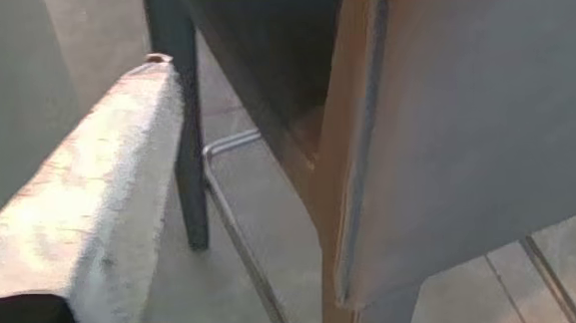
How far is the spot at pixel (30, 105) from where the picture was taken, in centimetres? around 60.7 centimetres
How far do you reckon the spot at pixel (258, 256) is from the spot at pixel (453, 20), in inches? around 30.6 inches
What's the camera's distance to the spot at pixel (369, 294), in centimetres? around 30.3 centimetres
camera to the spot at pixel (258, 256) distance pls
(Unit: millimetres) around 935 millimetres
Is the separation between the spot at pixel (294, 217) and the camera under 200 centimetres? yep
